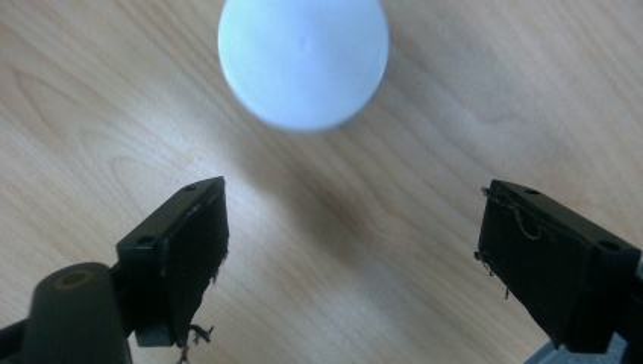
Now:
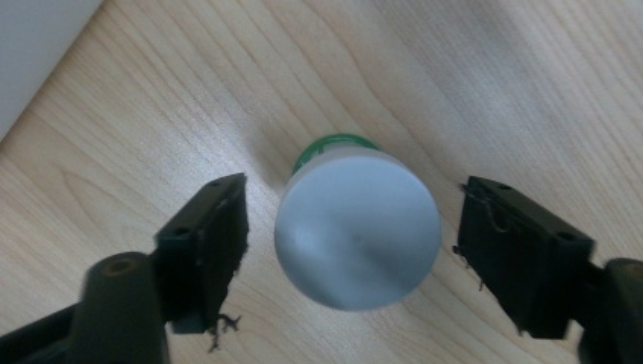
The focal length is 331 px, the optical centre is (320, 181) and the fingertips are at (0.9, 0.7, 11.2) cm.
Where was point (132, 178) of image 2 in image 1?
[91, 77]
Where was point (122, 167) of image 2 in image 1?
[79, 65]
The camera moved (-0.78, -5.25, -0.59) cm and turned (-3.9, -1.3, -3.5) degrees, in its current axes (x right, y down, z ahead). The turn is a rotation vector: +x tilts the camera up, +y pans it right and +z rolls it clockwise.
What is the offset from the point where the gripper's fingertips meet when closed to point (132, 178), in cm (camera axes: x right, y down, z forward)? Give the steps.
Same point in image 1: (91, 77)
Lens distortion: small
With the camera's turn undone = (91, 77) rotated by (3.9, 1.3, 3.5) degrees = (104, 40)
Shift in y = 40 − 178 = -138 px
Pixels from centre = 40 − 181 = -141 px
Depth = (focal length × move down − pixels from centre × move ahead) / shift = (331 × (-5.25) − (-141) × (-0.59)) / (-138) = (-1737.75 − 83.19) / (-138) = -1820.94 / (-138) = 13.2 cm
Right of the camera = (x − centre x) × depth / focal length = (132 − 320) × 13.2 / 331 = -7.5 cm
Down from the camera = (y − centre y) × depth / focal length = (178 − 181) × 13.2 / 331 = -0.1 cm
From the fingertips = (right, down, depth) − fingertips = (-7.5, -0.1, 13.2) − (0.9, 0.7, 11.2) = (-8.4, -0.8, 2.0) cm
Between the fingers? no
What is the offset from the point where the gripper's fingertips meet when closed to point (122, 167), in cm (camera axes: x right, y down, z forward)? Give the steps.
Same point in image 1: (79, 65)
Lens distortion: small
With the camera's turn undone = (79, 65) rotated by (3.9, 1.3, 3.5) degrees = (92, 27)
Shift in y = 27 − 167 = -140 px
Pixels from centre = 27 − 181 = -154 px
Depth = (focal length × move down − pixels from centre × move ahead) / shift = (331 × (-5.25) − (-154) × (-0.59)) / (-140) = (-1737.75 − 90.86) / (-140) = -1828.61 / (-140) = 13.1 cm
Right of the camera = (x − centre x) × depth / focal length = (122 − 320) × 13.1 / 331 = -7.8 cm
Down from the camera = (y − centre y) × depth / focal length = (167 − 181) × 13.1 / 331 = -0.6 cm
From the fingertips = (right, down, depth) − fingertips = (-7.8, -0.6, 13.1) − (0.9, 0.7, 11.2) = (-8.7, -1.3, 1.9) cm
Between the fingers? no
